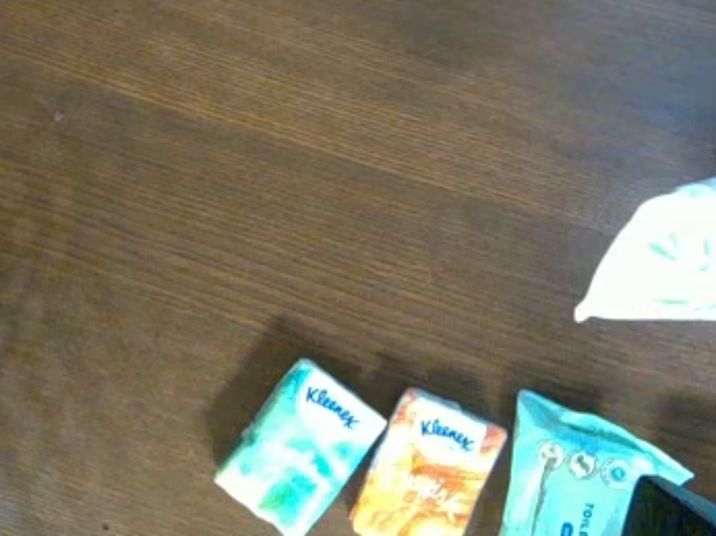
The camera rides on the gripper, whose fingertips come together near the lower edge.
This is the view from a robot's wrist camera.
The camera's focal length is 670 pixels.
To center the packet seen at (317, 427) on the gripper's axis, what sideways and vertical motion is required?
0.9 cm to the right; 13.6 cm down

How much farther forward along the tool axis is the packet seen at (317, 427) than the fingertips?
approximately 19.2 cm

